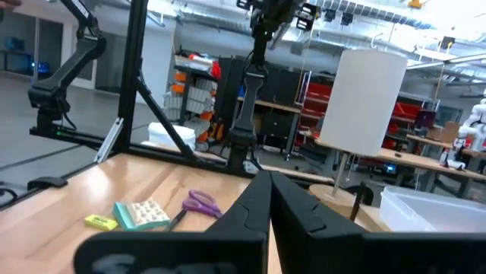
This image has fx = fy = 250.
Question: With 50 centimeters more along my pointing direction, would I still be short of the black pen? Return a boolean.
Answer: False

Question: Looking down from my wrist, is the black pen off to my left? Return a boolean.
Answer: True

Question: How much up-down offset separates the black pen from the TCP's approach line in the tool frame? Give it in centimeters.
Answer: Down: 24.6 centimeters

